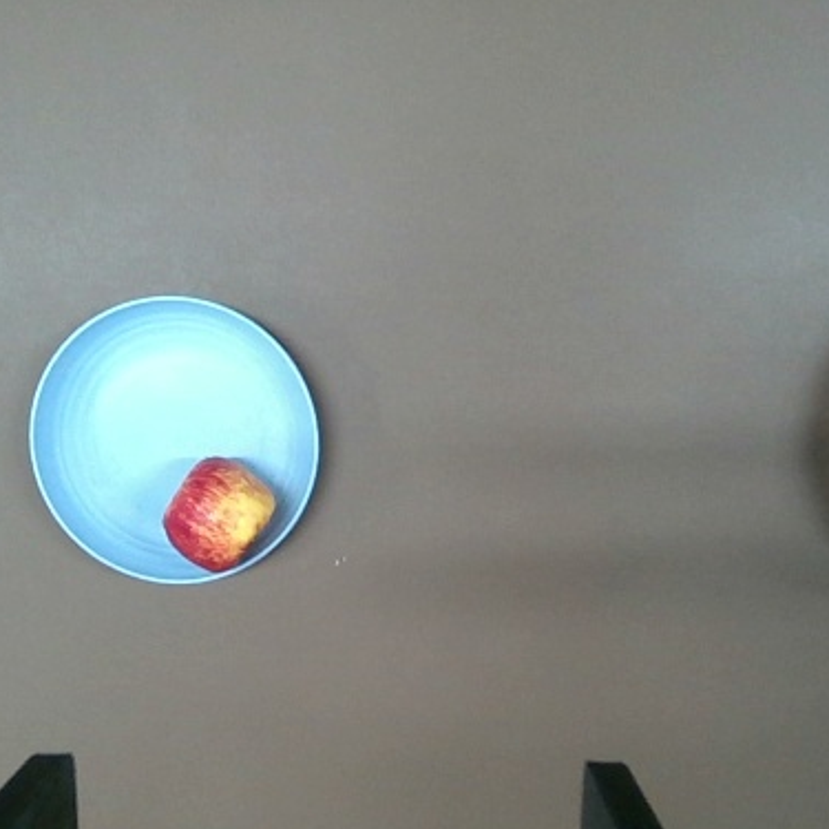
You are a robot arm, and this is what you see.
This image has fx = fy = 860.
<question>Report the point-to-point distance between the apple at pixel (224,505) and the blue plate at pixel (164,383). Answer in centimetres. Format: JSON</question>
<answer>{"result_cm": 11.1}</answer>
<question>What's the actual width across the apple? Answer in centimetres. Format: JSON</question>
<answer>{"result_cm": 5.8}</answer>
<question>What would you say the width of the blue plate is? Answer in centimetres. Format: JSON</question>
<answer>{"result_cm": 19.6}</answer>
